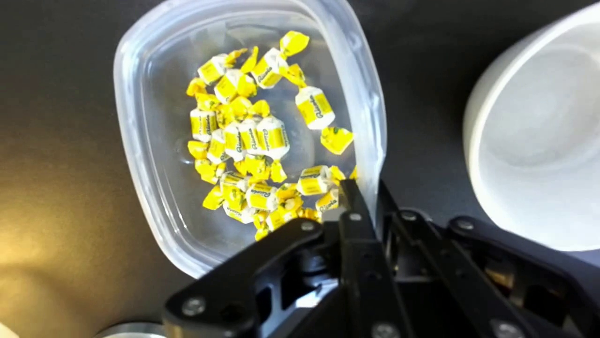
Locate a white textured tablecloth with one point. White textured tablecloth not visible
